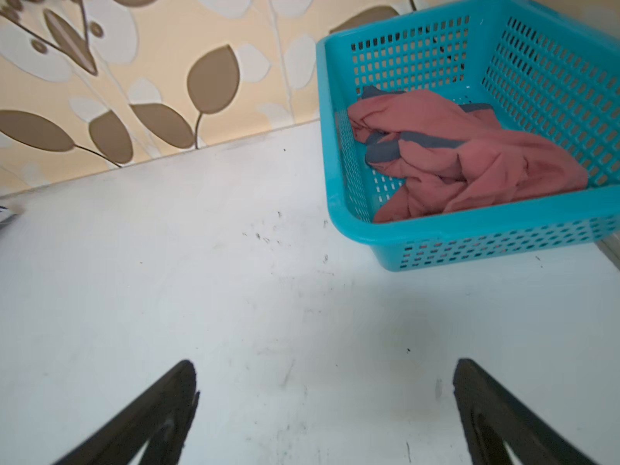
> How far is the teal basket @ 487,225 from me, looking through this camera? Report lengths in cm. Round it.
The teal basket @ 487,225 appears at a camera distance of 14cm.
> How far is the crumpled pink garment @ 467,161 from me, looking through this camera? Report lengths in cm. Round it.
The crumpled pink garment @ 467,161 appears at a camera distance of 22cm.
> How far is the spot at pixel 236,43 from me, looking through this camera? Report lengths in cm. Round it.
The spot at pixel 236,43 appears at a camera distance of 39cm.
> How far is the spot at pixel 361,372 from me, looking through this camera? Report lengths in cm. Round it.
The spot at pixel 361,372 appears at a camera distance of 21cm.
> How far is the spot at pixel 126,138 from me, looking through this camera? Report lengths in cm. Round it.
The spot at pixel 126,138 appears at a camera distance of 48cm.
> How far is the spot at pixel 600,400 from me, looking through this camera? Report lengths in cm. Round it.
The spot at pixel 600,400 appears at a camera distance of 16cm.
